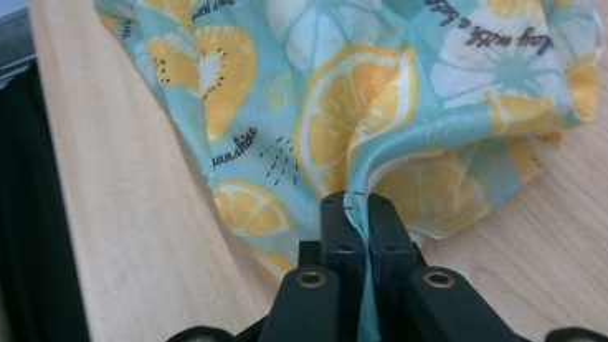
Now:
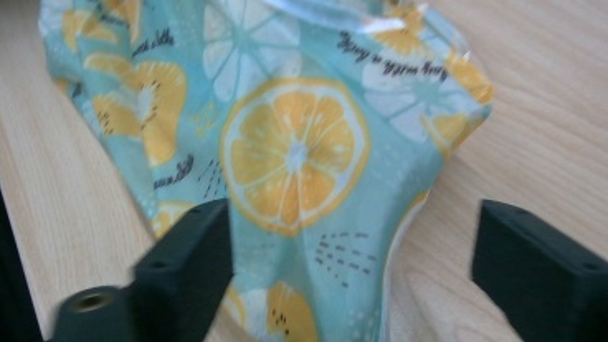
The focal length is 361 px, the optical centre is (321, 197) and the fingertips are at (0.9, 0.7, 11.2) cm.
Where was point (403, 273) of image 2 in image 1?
[472, 272]
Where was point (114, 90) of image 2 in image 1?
[172, 31]
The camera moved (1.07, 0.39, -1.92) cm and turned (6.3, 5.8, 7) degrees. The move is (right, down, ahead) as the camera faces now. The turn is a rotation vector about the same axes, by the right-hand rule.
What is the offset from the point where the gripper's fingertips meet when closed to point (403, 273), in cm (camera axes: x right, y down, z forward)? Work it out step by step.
Match in image 1: (472, 272)
Lens distortion: small
Without the rotation = (472, 272) rotated by (-6.3, -5.8, -7) degrees = (444, 294)
Parallax in x = 444 − 403 = 41 px
Pixels from centre = 444 − 321 = 123 px
Depth = (focal length × move right − pixels from centre × move ahead) / parallax = (361 × 1.07 − 123 × (-1.92)) / 41 = (386.27 − (-236.16)) / 41 = 622.43 / 41 = 15.2 cm
Right of the camera = (x − centre x) × depth / focal length = (403 − 321) × 15.2 / 361 = 3.5 cm
Down from the camera = (y − centre y) × depth / focal length = (273 − 197) × 15.2 / 361 = 3.2 cm
Offset = (right, down, depth) − fingertips = (3.5, 3.2, 15.2) − (0.9, 0.7, 11.2) = (2.6, 2.5, 4.0) cm
Between the fingers? no
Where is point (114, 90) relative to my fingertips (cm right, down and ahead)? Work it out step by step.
Match in image 1: (172, 31)
Lens distortion: small
Without the rotation = (172, 31) rotated by (-6.3, -5.8, -7) degrees = (117, 91)
Parallax in x = 117 − 114 = 3 px, too small to triangulate
Depth ≈ 18.0 cm
Right of the camera = (x − centre x) × depth / focal length = (114 − 321) × 18.0 / 361 = -10.3 cm
Down from the camera = (y − centre y) × depth / focal length = (90 − 197) × 18.0 / 361 = -5.3 cm
Offset = (right, down, depth) − fingertips = (-10.3, -5.3, 18.0) − (0.9, 0.7, 11.2) = (-11.2, -6.0, 6.8) cm
Between the fingers? no
